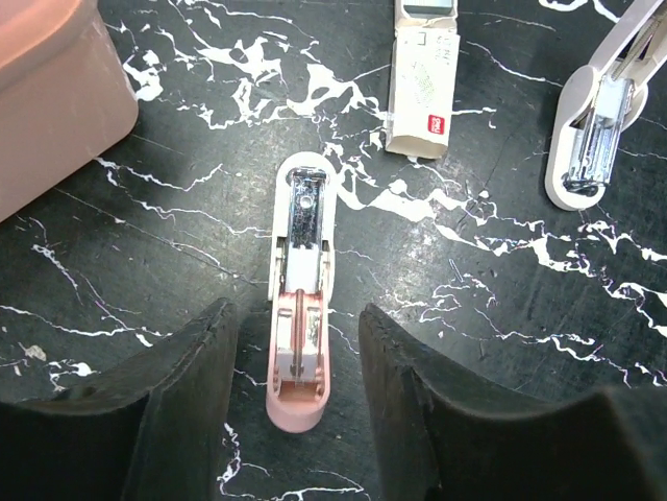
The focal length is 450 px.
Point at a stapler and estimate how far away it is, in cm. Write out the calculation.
Pixel: (604, 94)
Edge pixels: (581, 68), (643, 106)
Span in pixels = √((643 - 581)² + (106 - 68)²) = 73 px
Actual span ≈ 3.3 cm
Distance from the camera = focal length × actual span / span in pixels = 450 × 3.3 / 73 = 20.3 cm
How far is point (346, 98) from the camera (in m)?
0.220
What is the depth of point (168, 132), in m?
0.212
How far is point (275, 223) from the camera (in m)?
0.200
